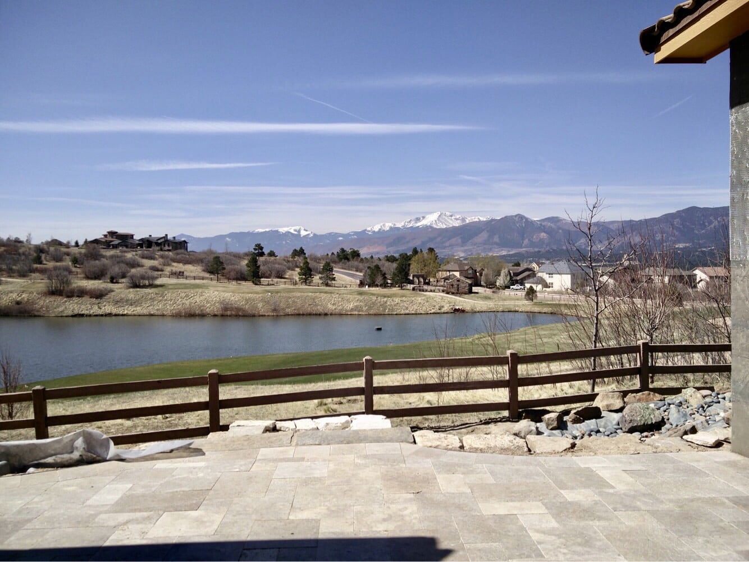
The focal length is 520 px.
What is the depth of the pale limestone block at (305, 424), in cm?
771.9
